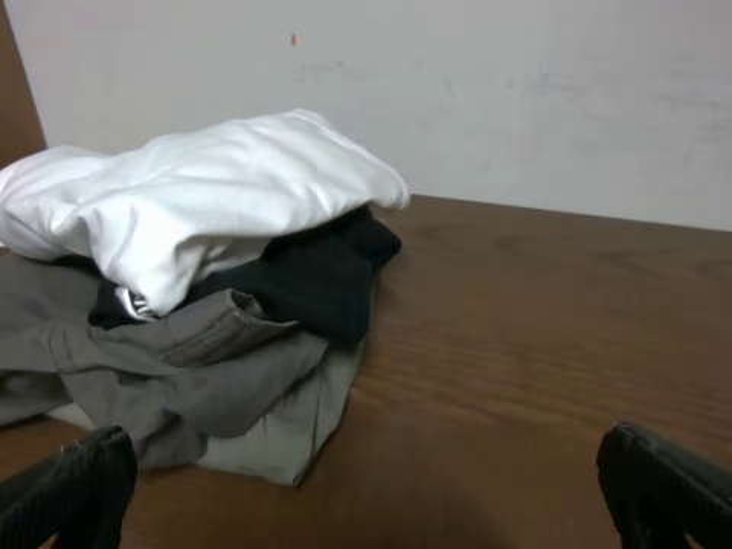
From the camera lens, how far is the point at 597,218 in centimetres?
59.1

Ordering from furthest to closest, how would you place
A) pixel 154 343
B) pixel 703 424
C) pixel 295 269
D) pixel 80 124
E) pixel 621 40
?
pixel 80 124 → pixel 621 40 → pixel 703 424 → pixel 295 269 → pixel 154 343

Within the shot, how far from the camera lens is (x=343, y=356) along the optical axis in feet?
1.14

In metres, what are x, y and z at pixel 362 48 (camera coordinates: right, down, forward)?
(-0.004, -0.251, 0.548)

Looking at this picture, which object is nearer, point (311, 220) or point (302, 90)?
point (311, 220)

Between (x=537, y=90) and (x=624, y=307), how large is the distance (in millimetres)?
255

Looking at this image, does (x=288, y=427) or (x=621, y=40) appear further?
(x=621, y=40)

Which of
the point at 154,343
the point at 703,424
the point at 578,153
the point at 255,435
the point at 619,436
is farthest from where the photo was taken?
the point at 578,153

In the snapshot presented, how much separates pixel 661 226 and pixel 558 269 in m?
0.19

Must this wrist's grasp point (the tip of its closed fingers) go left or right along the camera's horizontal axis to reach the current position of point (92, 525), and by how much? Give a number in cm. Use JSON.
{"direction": "left", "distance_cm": 4.6}

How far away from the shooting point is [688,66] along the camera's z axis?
0.50 metres

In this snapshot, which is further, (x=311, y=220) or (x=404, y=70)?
(x=404, y=70)

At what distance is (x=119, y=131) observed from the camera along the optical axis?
0.65 metres

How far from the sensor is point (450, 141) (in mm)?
583

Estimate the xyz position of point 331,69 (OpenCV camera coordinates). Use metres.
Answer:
(-0.039, -0.234, 0.565)

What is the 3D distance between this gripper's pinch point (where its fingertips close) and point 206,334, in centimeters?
16.0

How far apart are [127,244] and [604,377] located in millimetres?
328

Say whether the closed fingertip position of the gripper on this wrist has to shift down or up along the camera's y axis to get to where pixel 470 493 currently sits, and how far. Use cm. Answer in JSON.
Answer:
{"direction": "down", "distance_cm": 8.9}

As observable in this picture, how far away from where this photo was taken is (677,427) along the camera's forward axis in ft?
1.06

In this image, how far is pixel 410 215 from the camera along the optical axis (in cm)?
57.4

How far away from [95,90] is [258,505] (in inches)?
23.06

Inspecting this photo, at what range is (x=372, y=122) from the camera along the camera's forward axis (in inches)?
23.11

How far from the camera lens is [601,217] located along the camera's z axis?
0.59 meters

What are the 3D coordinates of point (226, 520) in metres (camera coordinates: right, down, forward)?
(-0.073, 0.128, 0.257)

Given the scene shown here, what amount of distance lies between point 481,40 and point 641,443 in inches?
20.68

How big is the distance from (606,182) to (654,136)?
0.07 meters

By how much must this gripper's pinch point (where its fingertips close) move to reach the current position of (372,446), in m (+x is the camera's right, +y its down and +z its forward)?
(0.005, 0.071, 0.206)
